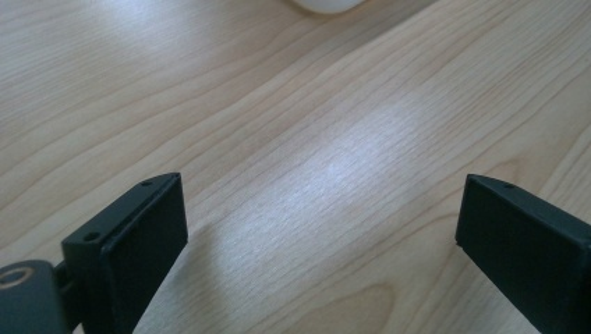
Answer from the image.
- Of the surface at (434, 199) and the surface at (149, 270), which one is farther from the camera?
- In terms of distance to the camera, between the surface at (149, 270) and the surface at (434, 199) the larger belongs to the surface at (434, 199).
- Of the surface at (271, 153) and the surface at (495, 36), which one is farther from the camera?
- In terms of distance to the camera, between the surface at (495, 36) and the surface at (271, 153) the larger belongs to the surface at (495, 36).
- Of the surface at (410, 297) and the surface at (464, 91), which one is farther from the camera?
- In terms of distance to the camera, between the surface at (464, 91) and the surface at (410, 297) the larger belongs to the surface at (464, 91).
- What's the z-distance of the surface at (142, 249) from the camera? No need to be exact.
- Seen from the camera, the surface at (142, 249) lies at a depth of 0.07 m.
